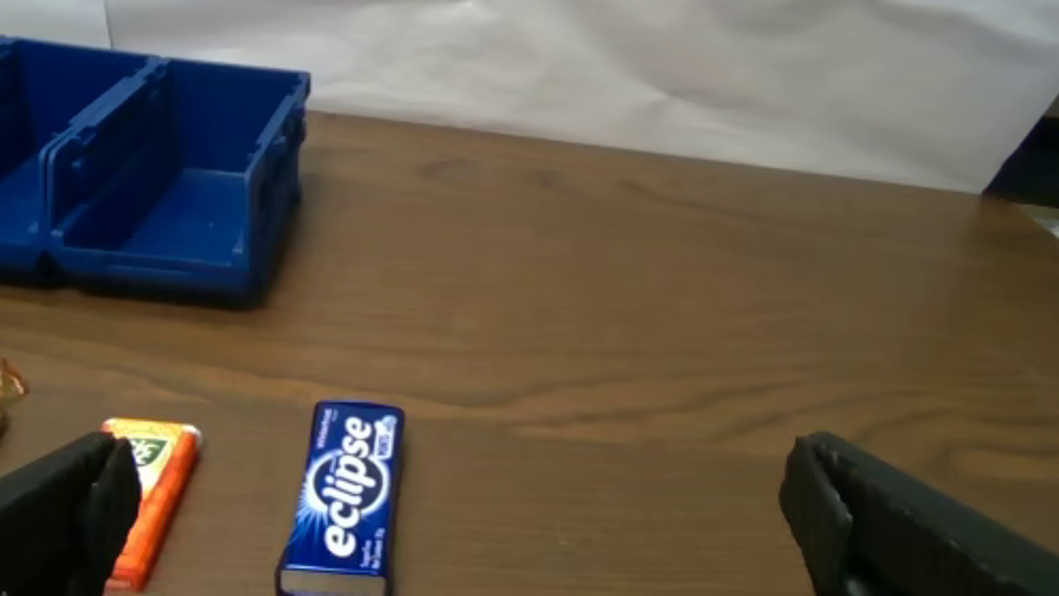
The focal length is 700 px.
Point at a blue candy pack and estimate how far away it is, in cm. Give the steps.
Location: (337, 556)
Endpoints: (300, 496), (394, 504)
Span in pixels = sqrt((394 - 300)^2 + (504 - 496)^2) = 94 px
Actual span: about 3.4 cm
Distance = focal length * actual span / span in pixels = 700 * 3.4 / 94 = 25.3 cm
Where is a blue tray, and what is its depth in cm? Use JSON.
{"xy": [128, 152], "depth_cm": 40.2}
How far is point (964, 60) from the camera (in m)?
0.565
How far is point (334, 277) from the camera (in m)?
0.411
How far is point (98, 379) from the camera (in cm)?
31.9
